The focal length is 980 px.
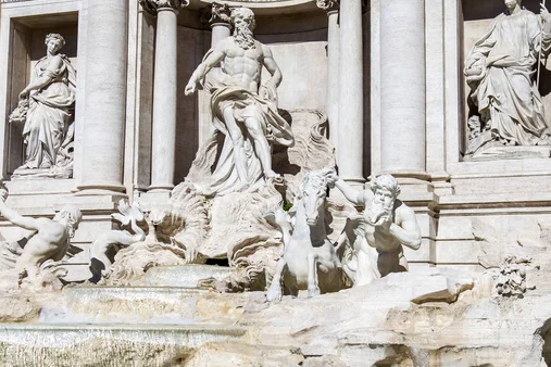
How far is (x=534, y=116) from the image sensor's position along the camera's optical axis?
52.0ft

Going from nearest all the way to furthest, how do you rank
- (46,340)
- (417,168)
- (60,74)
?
1. (46,340)
2. (417,168)
3. (60,74)

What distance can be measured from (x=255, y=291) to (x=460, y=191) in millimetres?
4106

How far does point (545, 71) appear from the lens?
1626 cm

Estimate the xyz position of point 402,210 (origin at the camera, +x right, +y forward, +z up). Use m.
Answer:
(1.63, 12.65, -0.34)

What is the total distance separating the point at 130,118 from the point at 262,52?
270cm

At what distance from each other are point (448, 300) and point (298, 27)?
10.1m

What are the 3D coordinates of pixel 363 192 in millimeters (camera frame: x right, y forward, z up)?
(1163, 13017, -122)

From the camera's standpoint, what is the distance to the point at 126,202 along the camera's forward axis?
17552 millimetres

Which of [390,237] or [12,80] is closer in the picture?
[390,237]

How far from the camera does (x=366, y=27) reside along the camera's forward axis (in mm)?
17865

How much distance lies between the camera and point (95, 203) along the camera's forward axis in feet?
56.8

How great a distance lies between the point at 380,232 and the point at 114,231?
5.61 meters

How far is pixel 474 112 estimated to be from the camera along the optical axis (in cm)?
1666

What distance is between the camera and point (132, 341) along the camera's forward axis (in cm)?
1040

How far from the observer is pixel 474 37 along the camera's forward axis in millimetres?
17008

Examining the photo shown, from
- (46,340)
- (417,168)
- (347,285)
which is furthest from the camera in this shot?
(417,168)

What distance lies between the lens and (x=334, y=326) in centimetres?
1028

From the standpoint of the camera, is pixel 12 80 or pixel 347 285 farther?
pixel 12 80

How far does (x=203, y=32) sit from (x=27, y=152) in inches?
166

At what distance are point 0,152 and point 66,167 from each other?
1447 mm

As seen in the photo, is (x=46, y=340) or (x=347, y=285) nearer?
(x=46, y=340)

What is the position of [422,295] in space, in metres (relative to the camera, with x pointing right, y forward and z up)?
(1.56, 10.49, -1.20)
